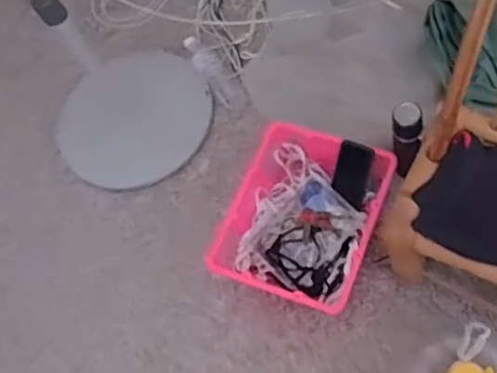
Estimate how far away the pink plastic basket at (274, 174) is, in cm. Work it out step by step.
Opposite edges: (329, 134), (271, 294)
True size: about 37.9 cm
Apparent size = sqrt((329 - 271)^2 + (294 - 134)^2) = 170 px
Focal length: about 630 px
Distance from the camera = focal length * true size / apparent size = 630 * 37.9 / 170 = 140.5 cm
